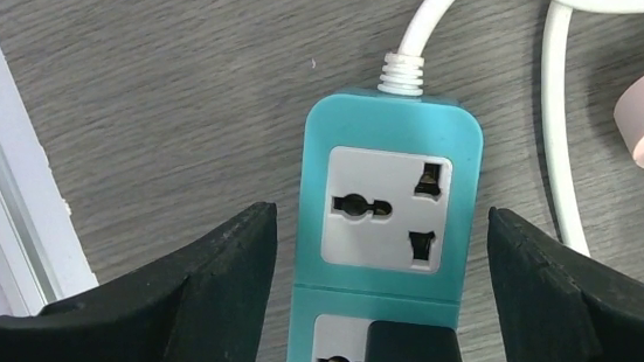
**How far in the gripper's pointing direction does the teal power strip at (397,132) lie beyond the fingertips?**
About 1.0 cm

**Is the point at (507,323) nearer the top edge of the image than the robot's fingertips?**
No

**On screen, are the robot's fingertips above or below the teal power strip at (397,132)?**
Below

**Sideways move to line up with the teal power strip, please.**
Right 0.5 cm

